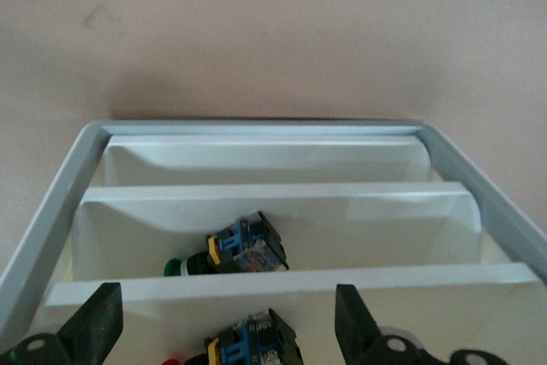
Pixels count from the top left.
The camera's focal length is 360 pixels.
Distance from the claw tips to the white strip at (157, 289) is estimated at 1.4 inches.
